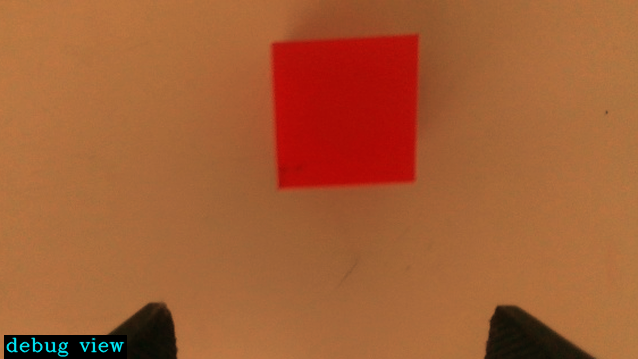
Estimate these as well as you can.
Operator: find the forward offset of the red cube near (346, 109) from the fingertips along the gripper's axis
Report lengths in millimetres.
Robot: 72 millimeters
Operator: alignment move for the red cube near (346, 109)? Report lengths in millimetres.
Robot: 8 millimeters right and 43 millimeters up
